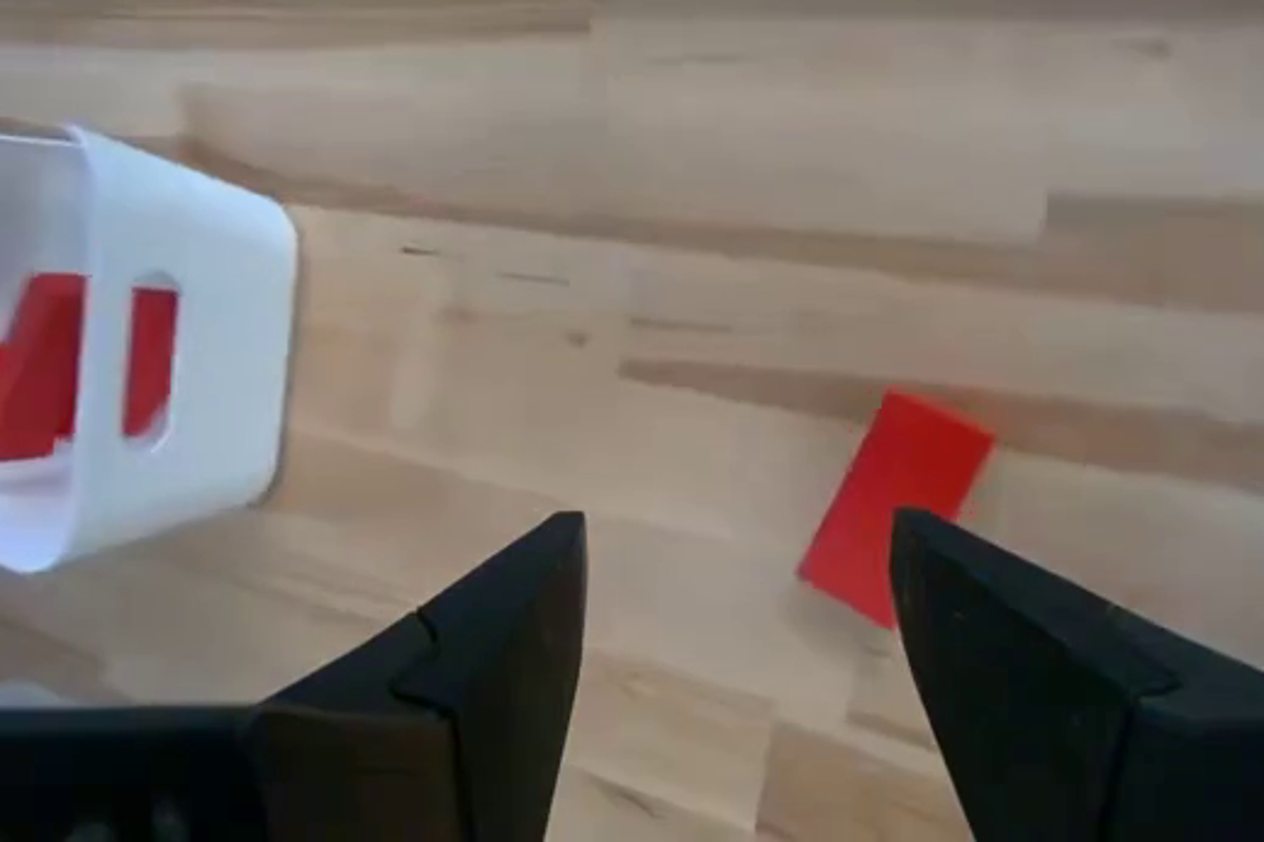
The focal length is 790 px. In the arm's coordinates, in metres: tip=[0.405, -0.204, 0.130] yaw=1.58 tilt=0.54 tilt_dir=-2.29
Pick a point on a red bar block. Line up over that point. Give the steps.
Red bar block: pixel (926, 448)
Going straight down, the gripper lands at: (887, 470)
Error right in the image ≈ 0.010 m
Error up in the image ≈ 0.006 m
Image right, in the arm's axes = (cos(yaw), sin(yaw)) = (cos(1.58), sin(1.58)) = (-0.009, 1.000)
Image up, in the arm's axes = (-sin(yaw), cos(yaw)) = (-1.000, -0.009)
Move = error right · image right + error up · image up = 0.010 · (-0.009, 1.000) + 0.006 · (-1.000, -0.009) = (-0.006, 0.010) m
Target = tip + move = (0.405, -0.204) + (-0.006, 0.010) = (0.399, -0.194) m
Distance to move = √((-0.006)² + 0.010²) = 0.012 m
Lined up to begin with (within 0.02 m)? 0.012 < 0.02, so yes
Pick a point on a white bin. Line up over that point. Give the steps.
White bin: pixel (6, 208)
Going straight down, the gripper lands at: (887, 470)
Error right in the image ≈ -0.390 m
Error up in the image ≈ 0.107 m
Image right, in the arm's axes = (cos(yaw), sin(yaw)) = (cos(1.58), sin(1.58)) = (-0.009, 1.000)
Image up, in the arm's axes = (-sin(yaw), cos(yaw)) = (-1.000, -0.009)
Move = error right · image right + error up · image up = -0.390 · (-0.009, 1.000) + 0.107 · (-1.000, -0.009) = (-0.103, -0.391) m
Target = tip + move = (0.405, -0.204) + (-0.103, -0.391) = (0.302, -0.595) m
Distance to move = √((-0.103)² + (-0.391)²) = 0.404 m
Lined up to begin with (within 0.02 m)? 0.404 ≥ 0.02, so no
